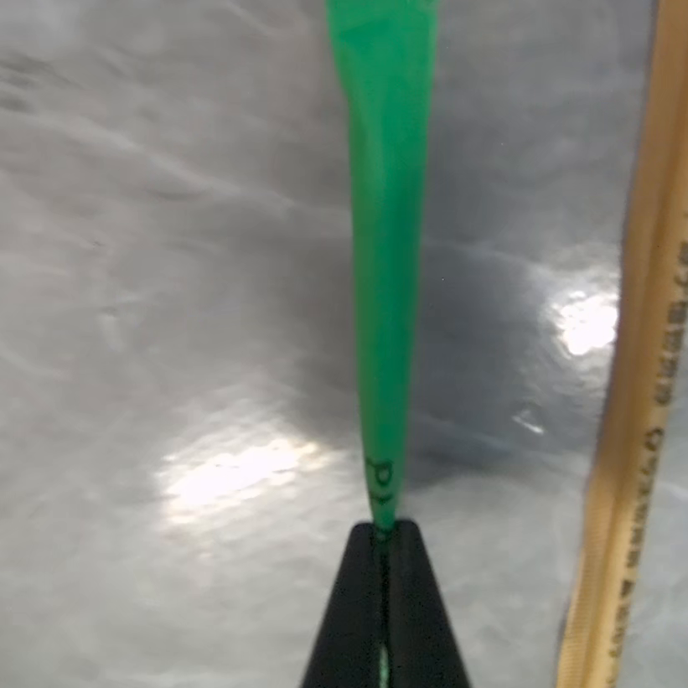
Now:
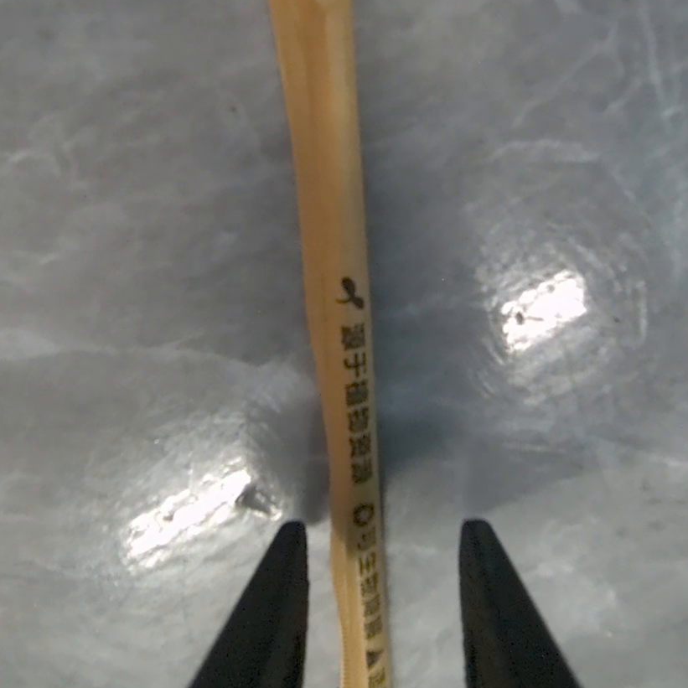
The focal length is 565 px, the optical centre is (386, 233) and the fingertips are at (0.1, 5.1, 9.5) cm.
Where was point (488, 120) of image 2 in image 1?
out of view
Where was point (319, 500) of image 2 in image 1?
[587, 422]
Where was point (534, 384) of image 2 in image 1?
out of view
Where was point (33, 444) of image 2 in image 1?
[330, 324]
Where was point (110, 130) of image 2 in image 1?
[477, 22]
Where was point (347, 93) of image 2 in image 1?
out of view
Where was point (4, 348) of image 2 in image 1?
[326, 225]
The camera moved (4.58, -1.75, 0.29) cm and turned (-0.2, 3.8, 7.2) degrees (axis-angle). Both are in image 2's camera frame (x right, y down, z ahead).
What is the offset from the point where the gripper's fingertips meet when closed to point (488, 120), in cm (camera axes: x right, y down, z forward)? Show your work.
In image 1: out of view, so can't triangulate
Depth by eye ≈ 8.7 cm
Right of the camera = (x − centre x) × depth / focal length = (488 − 386) × 8.7 / 565 = 1.6 cm
Down from the camera = (y − centre y) × depth / focal length = (120 − 233) × 8.7 / 565 = -1.7 cm
Offset = (right, down, depth) − fingertips = (1.6, -1.7, 8.7) − (0.1, 5.1, 9.5) = (1.5, -6.8, -0.8) cm
If I closed now, would that point be between the fingertips? no
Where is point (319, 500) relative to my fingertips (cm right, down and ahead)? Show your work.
In image 1: (587, 422)
Lens distortion: small
Without the rotation = (587, 422) rotated by (0.2, -3.8, -7.2) degrees = (567, 392)
Shift in x = 567 − 319 = 248 px
Pixels from centre = 567 − 386 = 181 px
Depth = (focal length × move right − pixels from centre × move ahead) / shift = (565 × 4.58 − 181 × 0.29) / 248 = (2587.7 − 52.49) / 248 = 2535.21 / 248 = 10.2 cm
Right of the camera ≈ -1.2 cm
Down from the camera ≈ 4.5 cm
Offset = (right, down, depth) − fingertips = (-1.2, 4.5, 10.2) − (0.1, 5.1, 9.5) = (-1.3, -0.6, 0.7) cm
If I closed now, would that point be between the fingertips? maybe
